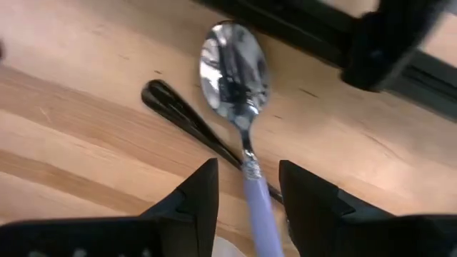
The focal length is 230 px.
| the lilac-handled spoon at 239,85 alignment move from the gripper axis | left: 7 millimetres, up: 34 millimetres |
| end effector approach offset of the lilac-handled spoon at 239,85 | 25 millimetres |
